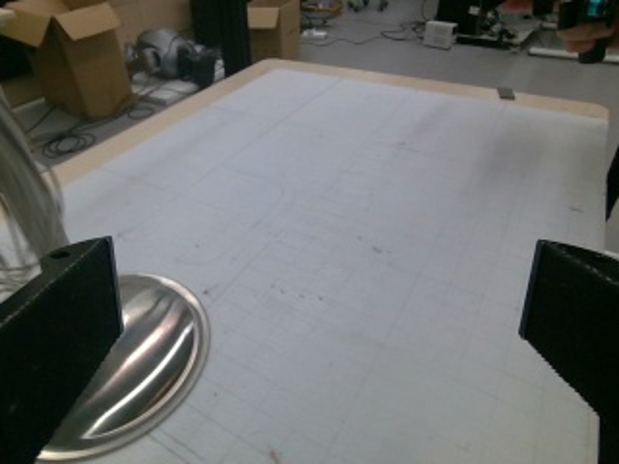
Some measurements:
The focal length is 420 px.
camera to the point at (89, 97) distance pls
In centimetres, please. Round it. 206 centimetres
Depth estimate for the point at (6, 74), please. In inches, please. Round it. 87 inches
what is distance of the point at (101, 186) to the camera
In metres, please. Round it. 0.45 metres
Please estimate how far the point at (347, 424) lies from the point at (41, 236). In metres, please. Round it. 0.20 metres
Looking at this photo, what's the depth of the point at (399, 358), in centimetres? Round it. 28 centimetres
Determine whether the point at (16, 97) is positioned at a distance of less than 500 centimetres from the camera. yes
